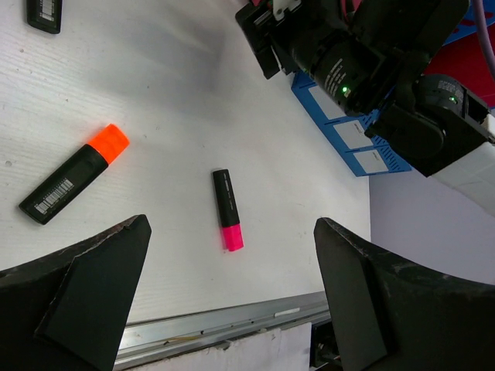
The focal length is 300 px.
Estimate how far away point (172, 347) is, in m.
0.34
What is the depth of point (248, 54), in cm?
46.7
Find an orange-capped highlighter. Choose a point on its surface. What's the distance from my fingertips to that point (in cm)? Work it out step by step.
Where the fingertips would meet: at (230, 222), depth: about 14.9 cm
Orange-capped highlighter: at (88, 162), depth: about 26.1 cm
Ahead = object depth - fingertip depth = 26.1 - 14.9 = 11.2 cm
Right of the fingertips: about -12.7 cm
Down from the fingertips: about -3.9 cm
Distance = sqrt(ahead^2 + right^2 + down^2) = sqrt(11.2^2 + (-12.7)^2 + (-3.9)^2) = 17.4 cm
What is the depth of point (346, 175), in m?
0.71
